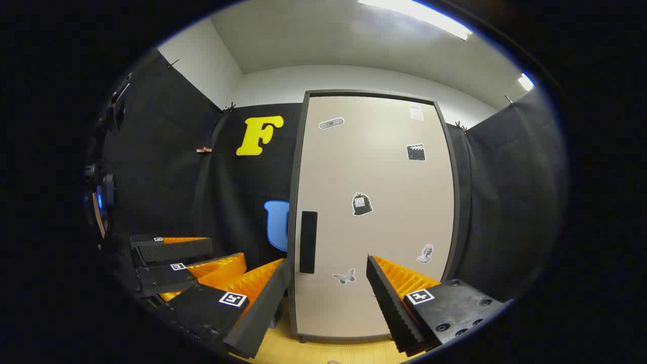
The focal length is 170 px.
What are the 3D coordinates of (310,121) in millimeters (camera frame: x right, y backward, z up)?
(-33, -372, 167)

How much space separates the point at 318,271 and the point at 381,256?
0.443 feet

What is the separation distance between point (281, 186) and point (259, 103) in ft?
3.27

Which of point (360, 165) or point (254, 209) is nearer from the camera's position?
point (360, 165)

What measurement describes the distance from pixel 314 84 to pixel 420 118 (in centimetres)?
124.7

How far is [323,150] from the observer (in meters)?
0.35

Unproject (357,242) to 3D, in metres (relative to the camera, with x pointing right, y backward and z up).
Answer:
(0.068, -0.297, -0.136)

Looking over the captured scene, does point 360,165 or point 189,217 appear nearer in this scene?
point 360,165

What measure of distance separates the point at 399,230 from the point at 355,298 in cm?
20.2

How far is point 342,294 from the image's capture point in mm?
278

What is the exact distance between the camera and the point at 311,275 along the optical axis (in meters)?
0.30

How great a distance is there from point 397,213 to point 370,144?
17.5 cm

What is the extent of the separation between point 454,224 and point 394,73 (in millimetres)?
1656

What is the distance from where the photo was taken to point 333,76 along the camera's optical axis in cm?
122.4

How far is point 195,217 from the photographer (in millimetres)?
736

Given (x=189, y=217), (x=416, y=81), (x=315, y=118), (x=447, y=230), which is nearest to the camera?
(x=447, y=230)

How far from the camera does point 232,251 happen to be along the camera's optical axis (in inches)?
29.84

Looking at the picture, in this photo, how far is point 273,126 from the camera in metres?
0.90

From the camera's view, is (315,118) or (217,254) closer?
(315,118)

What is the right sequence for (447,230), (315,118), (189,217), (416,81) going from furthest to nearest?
(416,81) → (189,217) → (315,118) → (447,230)

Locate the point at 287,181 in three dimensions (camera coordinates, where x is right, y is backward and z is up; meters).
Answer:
(-0.186, -0.818, 0.005)

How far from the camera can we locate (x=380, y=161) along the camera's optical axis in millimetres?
323

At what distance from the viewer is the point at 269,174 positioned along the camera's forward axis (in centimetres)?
83.2
